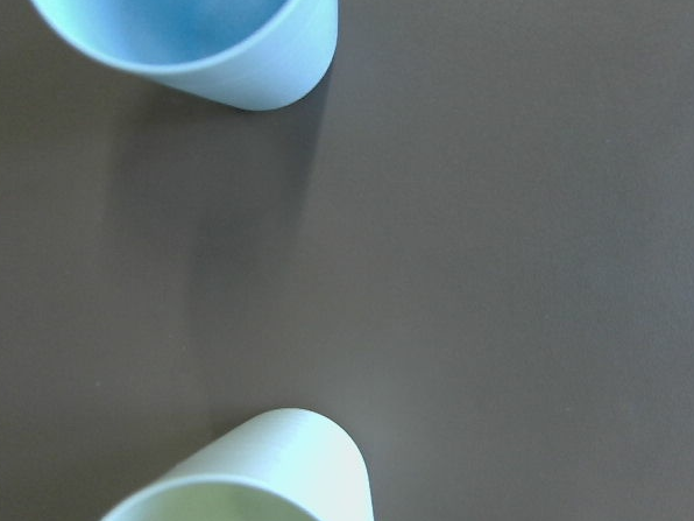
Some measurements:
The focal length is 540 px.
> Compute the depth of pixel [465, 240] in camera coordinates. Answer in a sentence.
In this image, the depth of pixel [465, 240] is roughly 19.6 cm.
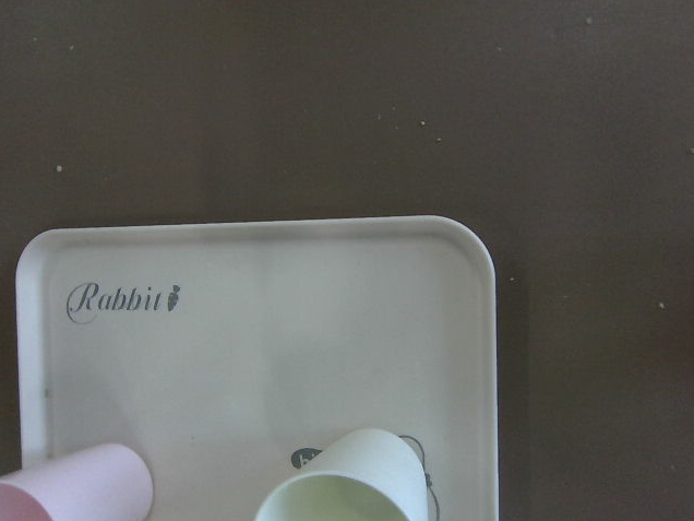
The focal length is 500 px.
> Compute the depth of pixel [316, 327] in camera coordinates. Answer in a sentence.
In this image, the depth of pixel [316, 327] is roughly 29.4 cm.
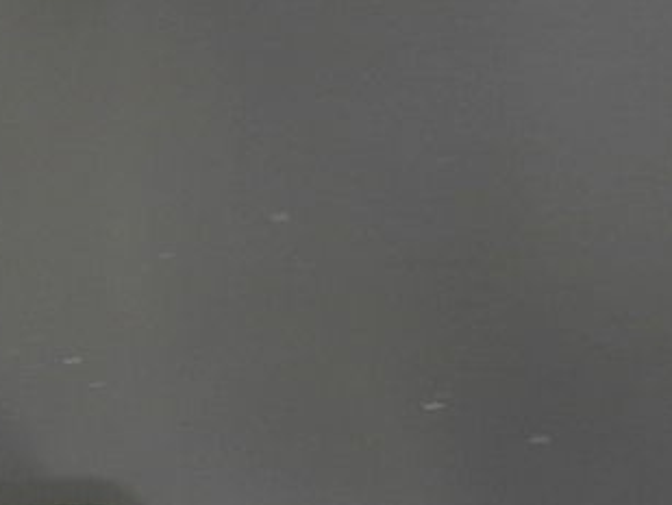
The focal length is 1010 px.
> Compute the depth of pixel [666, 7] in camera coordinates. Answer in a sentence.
In this image, the depth of pixel [666, 7] is roughly 32.6 cm.
